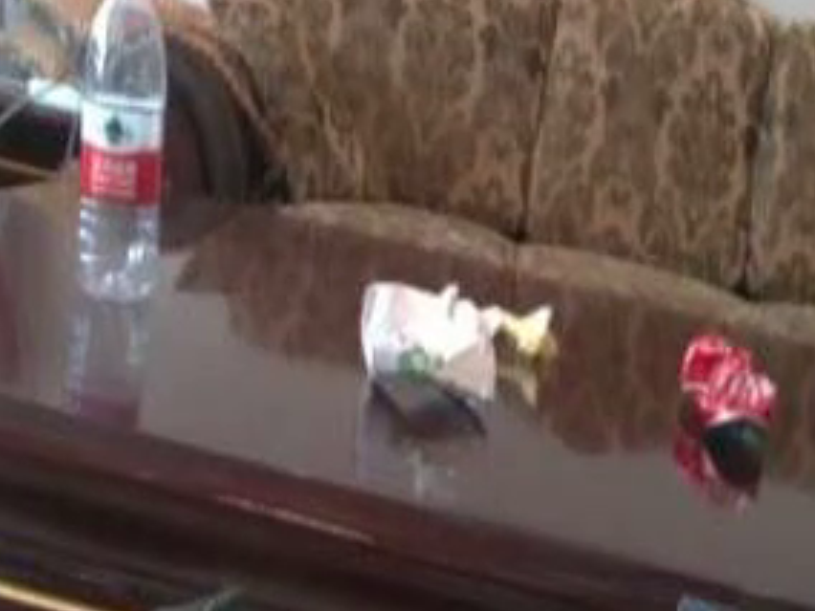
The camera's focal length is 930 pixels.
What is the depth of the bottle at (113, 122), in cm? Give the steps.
Physical span ≈ 6.3 cm
Edges: (81, 121), (161, 124)
Span in pixels = √((161 − 81)² + (124 − 121)²) = 80 px
Depth = focal length × physical span / span in pixels = 930 × 6.3 / 80 = 73.2 cm
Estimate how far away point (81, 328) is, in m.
0.671
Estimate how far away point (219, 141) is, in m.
1.776
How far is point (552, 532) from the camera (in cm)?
53.1
